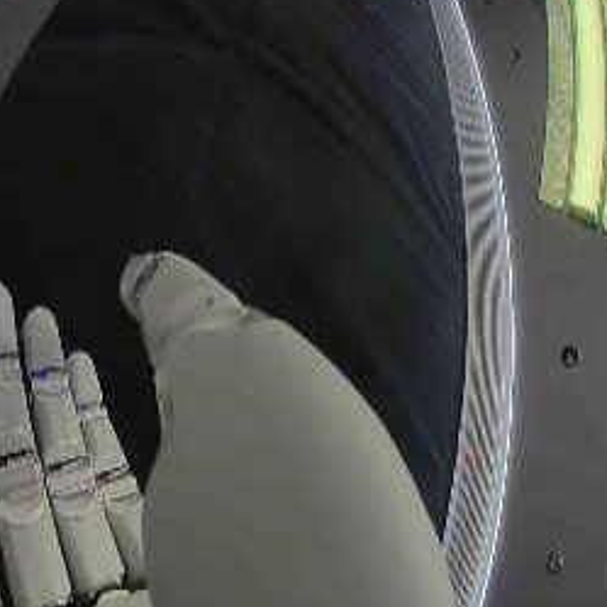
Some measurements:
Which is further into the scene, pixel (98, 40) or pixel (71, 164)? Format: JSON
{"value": "pixel (98, 40)"}
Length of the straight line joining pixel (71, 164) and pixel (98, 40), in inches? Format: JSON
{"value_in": 5.6}
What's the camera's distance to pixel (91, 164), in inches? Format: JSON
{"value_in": 10.2}
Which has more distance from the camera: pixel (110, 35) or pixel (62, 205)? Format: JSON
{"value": "pixel (110, 35)"}
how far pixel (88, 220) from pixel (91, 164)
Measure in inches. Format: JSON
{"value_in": 1.9}
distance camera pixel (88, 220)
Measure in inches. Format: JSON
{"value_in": 9.8}
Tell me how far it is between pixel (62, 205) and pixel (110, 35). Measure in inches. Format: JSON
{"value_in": 7.5}
